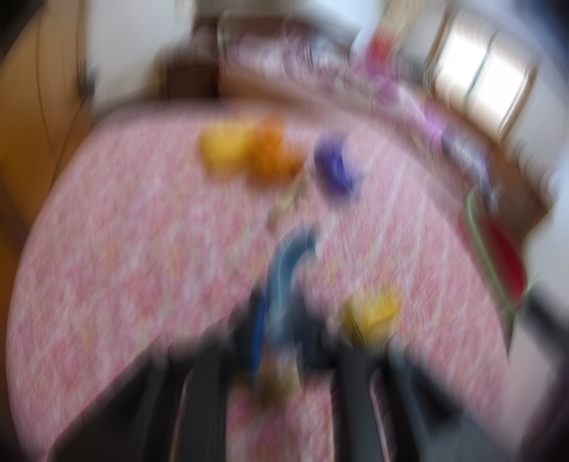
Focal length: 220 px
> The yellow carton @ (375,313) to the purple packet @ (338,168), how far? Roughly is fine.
About 16cm.
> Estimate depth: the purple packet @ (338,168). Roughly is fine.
Roughly 23cm.
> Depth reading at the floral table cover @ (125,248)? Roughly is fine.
Estimated at 14cm.
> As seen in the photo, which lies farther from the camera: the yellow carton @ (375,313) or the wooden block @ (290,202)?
The wooden block sits farther back.
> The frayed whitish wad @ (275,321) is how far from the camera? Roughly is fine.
10cm, roughly.
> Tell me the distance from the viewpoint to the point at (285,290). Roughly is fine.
Looks like 12cm.
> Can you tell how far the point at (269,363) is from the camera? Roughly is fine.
It's about 12cm away.
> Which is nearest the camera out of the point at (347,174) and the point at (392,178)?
The point at (347,174), it seems.
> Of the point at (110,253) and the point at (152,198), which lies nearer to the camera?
I'd say the point at (110,253).
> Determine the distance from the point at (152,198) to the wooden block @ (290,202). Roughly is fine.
Around 13cm, point to point.
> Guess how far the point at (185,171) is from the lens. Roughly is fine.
The camera is 21cm from the point at (185,171).
